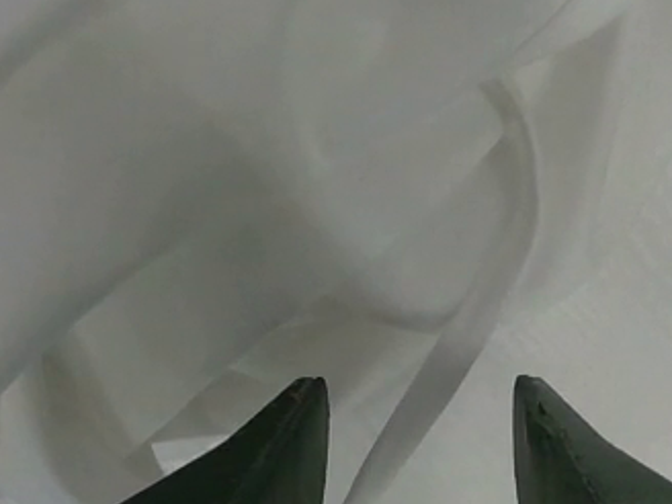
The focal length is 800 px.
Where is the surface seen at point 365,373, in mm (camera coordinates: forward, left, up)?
(167, -6, -26)

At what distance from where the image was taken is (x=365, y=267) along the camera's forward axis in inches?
5.78

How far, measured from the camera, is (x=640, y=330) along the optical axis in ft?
0.570

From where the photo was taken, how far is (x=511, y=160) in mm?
143

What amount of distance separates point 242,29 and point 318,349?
63 millimetres

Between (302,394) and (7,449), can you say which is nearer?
(302,394)

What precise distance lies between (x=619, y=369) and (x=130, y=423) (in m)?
0.107

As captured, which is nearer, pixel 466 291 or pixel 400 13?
pixel 400 13

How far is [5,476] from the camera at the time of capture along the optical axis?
0.166 metres

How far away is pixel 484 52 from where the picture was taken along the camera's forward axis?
12.9 cm

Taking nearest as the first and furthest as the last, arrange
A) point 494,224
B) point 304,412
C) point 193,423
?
point 304,412
point 494,224
point 193,423

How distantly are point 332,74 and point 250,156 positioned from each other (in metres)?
0.020

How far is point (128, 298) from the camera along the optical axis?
0.508ft

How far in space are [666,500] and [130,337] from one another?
0.345 ft

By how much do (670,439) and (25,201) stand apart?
0.485 ft

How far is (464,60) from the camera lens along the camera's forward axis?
12.9 cm

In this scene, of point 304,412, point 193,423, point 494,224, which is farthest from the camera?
point 193,423

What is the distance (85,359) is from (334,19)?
80mm

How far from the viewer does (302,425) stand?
0.391 feet

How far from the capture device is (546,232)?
5.65 inches

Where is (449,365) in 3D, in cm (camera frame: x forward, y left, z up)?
(16.5, -2.4, -2.4)

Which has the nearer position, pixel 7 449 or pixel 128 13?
pixel 128 13

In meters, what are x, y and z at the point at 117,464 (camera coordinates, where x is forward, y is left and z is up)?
(0.166, 0.044, -0.044)
